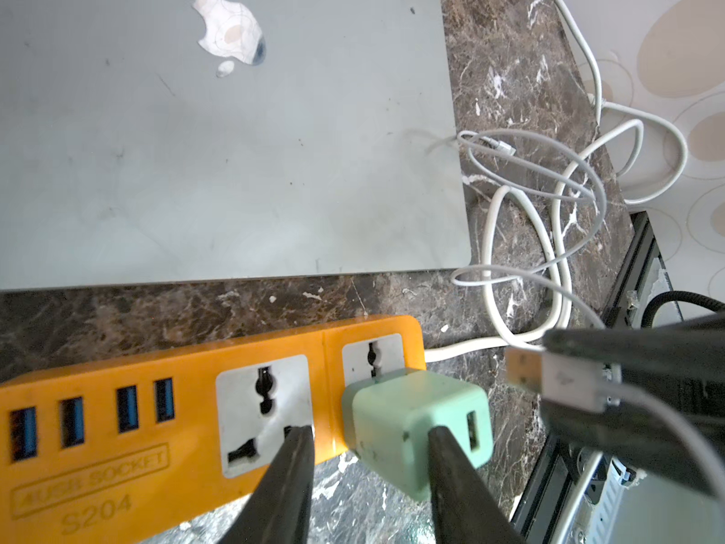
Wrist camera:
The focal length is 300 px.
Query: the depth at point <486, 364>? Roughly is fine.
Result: 23 cm
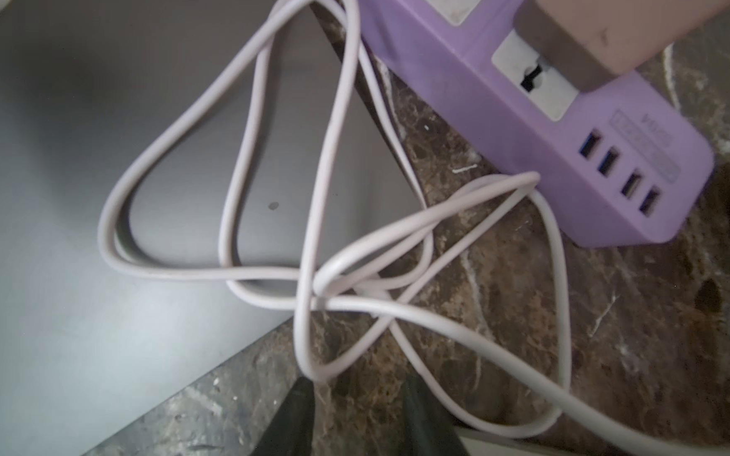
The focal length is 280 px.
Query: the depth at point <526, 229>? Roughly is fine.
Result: 14 cm
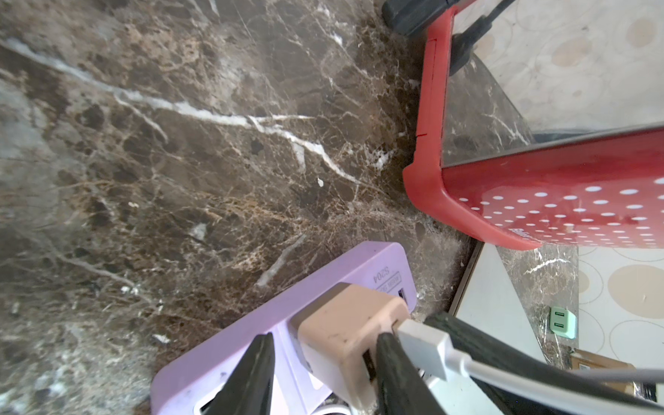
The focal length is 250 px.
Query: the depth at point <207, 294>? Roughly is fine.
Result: 13 cm
